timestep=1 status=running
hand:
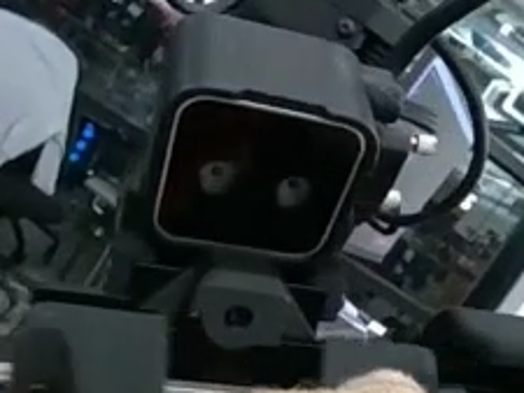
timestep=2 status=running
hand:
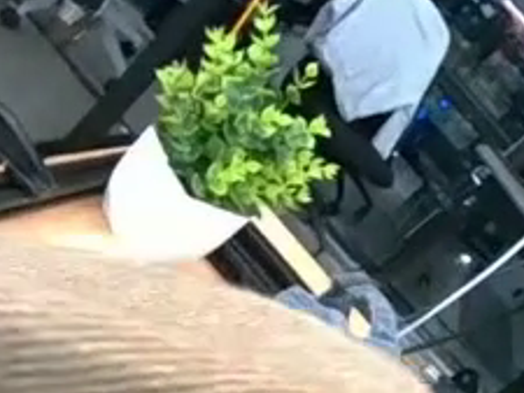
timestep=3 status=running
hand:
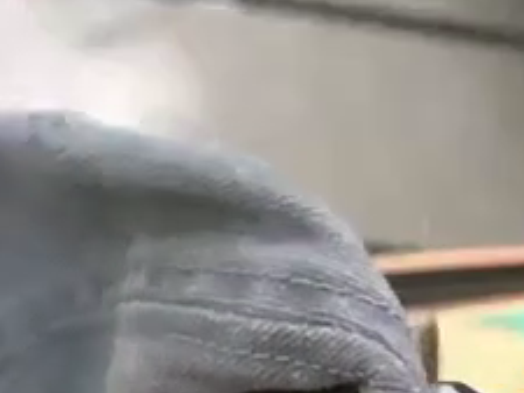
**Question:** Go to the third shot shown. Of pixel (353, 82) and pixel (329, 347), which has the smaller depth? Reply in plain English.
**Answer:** Closer: pixel (329, 347)

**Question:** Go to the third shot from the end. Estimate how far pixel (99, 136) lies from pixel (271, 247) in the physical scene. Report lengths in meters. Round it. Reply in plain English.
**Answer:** Around 3.5 m.

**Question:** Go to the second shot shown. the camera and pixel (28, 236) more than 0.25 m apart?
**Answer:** Yes.

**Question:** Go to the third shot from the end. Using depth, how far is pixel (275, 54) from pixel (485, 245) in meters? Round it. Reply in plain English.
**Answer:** It's about 3.7 m.

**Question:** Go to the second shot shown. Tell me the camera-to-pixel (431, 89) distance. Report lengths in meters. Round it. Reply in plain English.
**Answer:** It's roughly 3.5 m from the lens.

